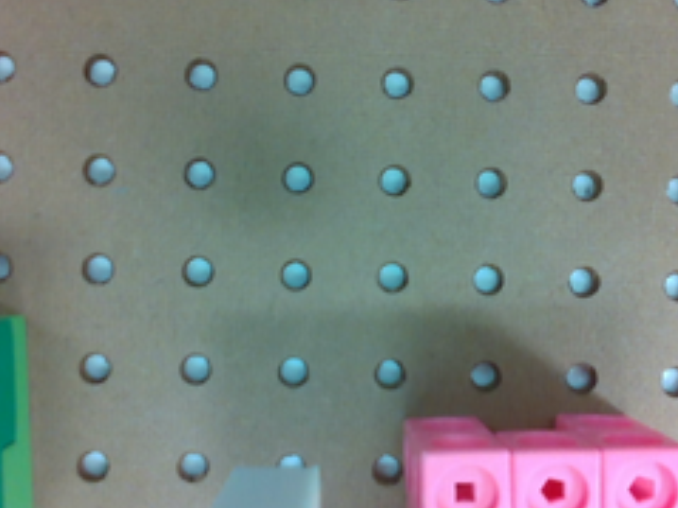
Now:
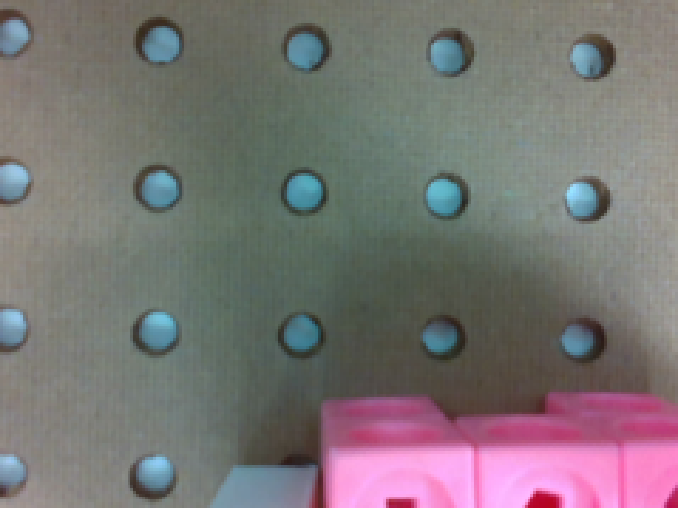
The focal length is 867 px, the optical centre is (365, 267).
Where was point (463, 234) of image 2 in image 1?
[500, 305]
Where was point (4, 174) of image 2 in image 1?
[194, 265]
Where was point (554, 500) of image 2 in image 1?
[560, 485]
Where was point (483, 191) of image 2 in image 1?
[513, 276]
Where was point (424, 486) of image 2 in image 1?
[479, 475]
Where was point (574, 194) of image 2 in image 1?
[575, 277]
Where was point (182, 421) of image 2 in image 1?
[311, 431]
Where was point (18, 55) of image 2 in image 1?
[205, 188]
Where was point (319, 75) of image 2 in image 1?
[403, 199]
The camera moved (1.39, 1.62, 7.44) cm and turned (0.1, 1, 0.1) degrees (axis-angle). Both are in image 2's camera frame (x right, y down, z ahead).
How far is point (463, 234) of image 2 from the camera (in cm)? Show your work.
Same point in image 1: (500, 305)
Lens distortion: small
Corrected for the turn = (500, 305) rotated by (-0.1, -1, -0.1) degrees = (485, 306)
Parallax in y = 306 - 234 = 72 px
Pixels from centre = 306 - 267 = 39 px
Depth = (focal length · move down - pixels from centre · move ahead) / parallax = (867 · 1.62 - 39 · 7.44) / 72 = (1404.54 - 290.16) / 72 = 1114.38 / 72 = 15.5 cm
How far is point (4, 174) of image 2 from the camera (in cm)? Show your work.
Same point in image 1: (194, 265)
Lens distortion: small
Corrected for the turn = (194, 265) rotated by (-0.1, -1, -0.1) degrees = (178, 267)
Parallax in x = 178 - 4 = 174 px
Pixels from centre = 178 - 365 = -187 px
Depth = (focal length · move right - pixels from centre · move ahead) / parallax = (867 · 1.39 - (-187) · 7.44) / 174 = (1205.13 - (-1391.28)) / 174 = 2596.41 / 174 = 14.9 cm
